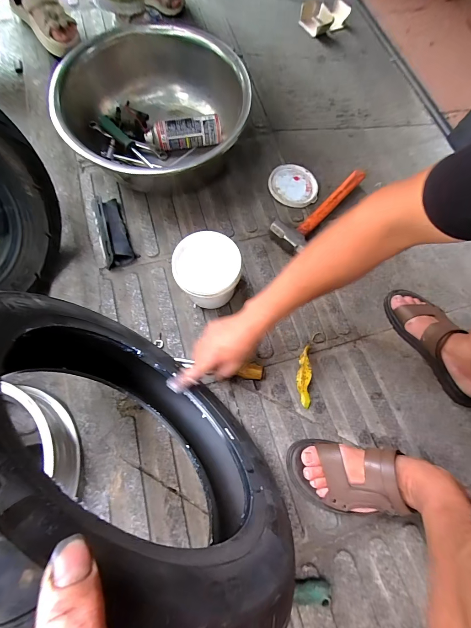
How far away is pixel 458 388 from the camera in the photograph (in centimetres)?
53.6

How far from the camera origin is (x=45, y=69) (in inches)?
28.88

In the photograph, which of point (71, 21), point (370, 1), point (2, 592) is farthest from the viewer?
point (370, 1)

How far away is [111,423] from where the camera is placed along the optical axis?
532 millimetres

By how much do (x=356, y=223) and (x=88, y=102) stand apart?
68.2 cm

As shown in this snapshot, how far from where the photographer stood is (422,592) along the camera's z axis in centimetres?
42.8

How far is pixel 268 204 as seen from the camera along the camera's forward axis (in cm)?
70.5

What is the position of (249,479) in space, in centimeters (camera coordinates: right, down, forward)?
(1.8, 21.1, 36.2)

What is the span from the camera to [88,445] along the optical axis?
50.2 centimetres

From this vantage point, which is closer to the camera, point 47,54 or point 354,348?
point 354,348

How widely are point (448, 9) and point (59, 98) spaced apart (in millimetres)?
1679

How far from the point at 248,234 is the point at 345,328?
31.3cm

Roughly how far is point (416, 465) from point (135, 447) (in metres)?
0.463

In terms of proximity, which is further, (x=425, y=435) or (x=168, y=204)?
(x=168, y=204)

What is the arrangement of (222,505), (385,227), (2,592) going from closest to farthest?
(2,592), (385,227), (222,505)

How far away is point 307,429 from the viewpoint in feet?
1.741

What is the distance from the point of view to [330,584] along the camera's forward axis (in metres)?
0.434

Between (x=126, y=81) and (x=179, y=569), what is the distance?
91.6cm

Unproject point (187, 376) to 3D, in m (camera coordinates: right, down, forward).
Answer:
(-0.079, 0.103, 0.466)

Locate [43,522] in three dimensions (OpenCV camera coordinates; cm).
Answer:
(-10.1, 11.0, 14.9)

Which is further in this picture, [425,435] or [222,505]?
[425,435]

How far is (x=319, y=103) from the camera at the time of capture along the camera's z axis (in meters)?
0.854

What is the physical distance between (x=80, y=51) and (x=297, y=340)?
763 mm
